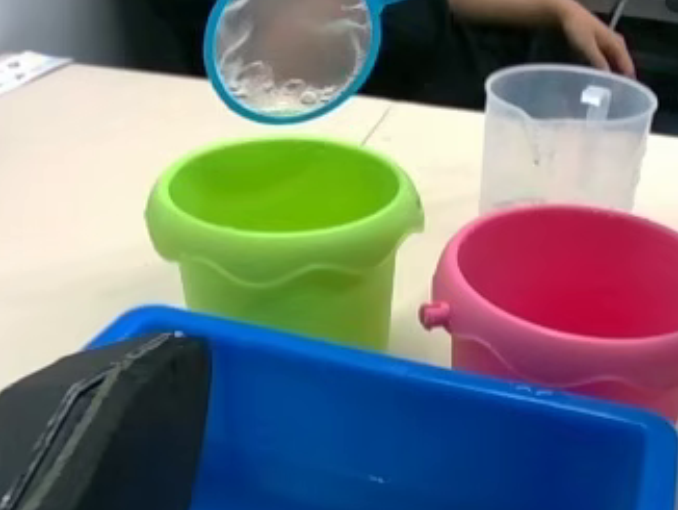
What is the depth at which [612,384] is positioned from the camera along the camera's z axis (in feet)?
0.90

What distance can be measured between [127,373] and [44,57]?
35.29 inches

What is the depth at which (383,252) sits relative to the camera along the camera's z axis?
0.35 metres

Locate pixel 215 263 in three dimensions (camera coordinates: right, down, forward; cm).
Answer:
(-4.9, 0.4, 33.5)

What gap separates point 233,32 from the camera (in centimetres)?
36.9

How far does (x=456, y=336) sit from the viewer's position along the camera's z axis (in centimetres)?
30.5

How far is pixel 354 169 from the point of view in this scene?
15.77 inches

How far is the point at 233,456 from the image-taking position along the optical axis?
318mm

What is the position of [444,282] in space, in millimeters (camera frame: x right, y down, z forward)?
(40, 10, 311)

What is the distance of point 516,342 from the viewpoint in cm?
28.3

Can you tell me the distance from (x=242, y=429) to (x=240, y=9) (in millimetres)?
179

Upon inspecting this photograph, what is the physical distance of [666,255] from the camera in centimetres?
34.8

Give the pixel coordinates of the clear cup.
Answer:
(564, 130)

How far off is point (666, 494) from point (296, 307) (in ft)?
0.55

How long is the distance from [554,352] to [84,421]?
22.9 centimetres
